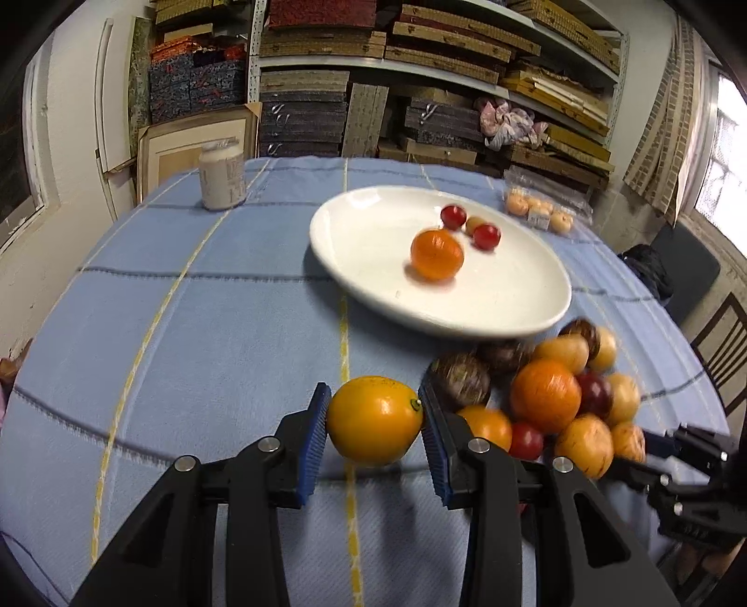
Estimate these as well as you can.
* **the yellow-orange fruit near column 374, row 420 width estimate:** 3.6 centimeters
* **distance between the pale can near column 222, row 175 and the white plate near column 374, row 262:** 23.6 centimeters
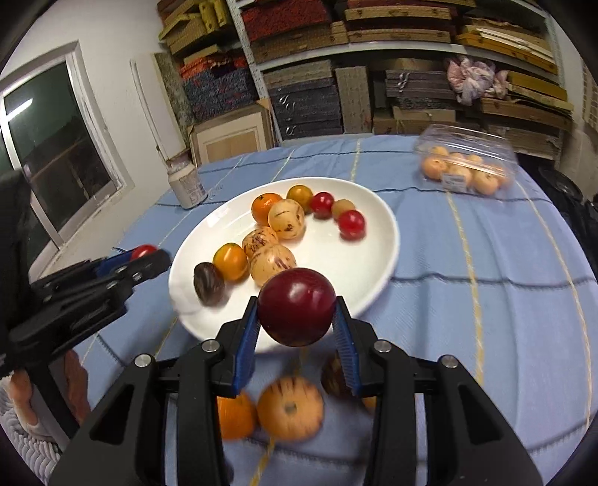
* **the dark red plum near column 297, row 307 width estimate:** 3.7 centimeters
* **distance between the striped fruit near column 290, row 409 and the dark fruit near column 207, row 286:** 13.6 centimeters
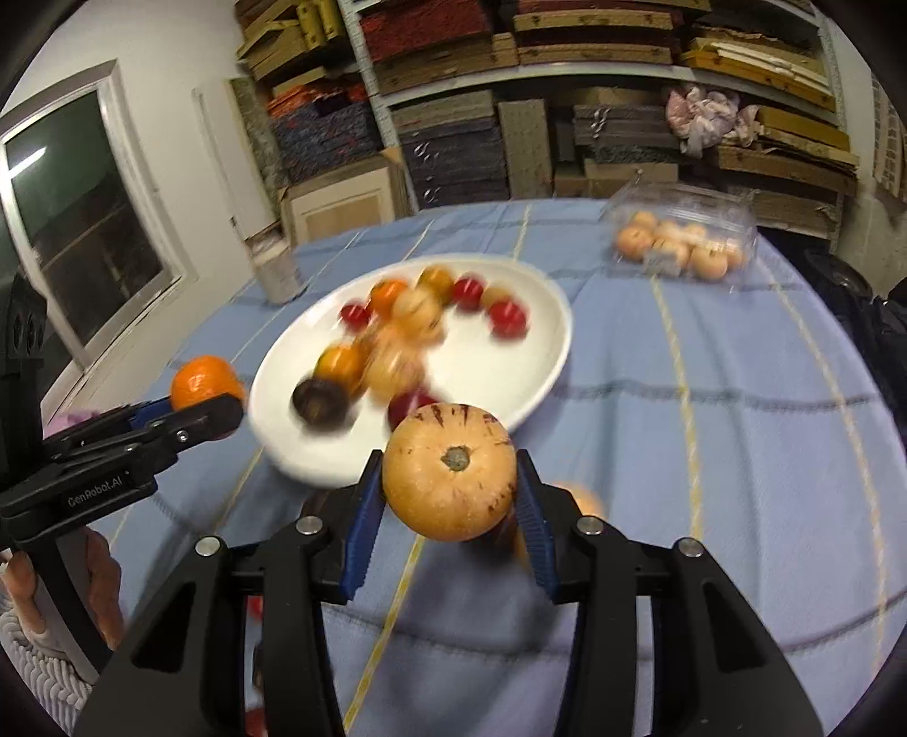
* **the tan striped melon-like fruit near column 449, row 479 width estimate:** 4.3 centimeters
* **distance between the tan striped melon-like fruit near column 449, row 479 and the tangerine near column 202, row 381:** 14.0 centimeters
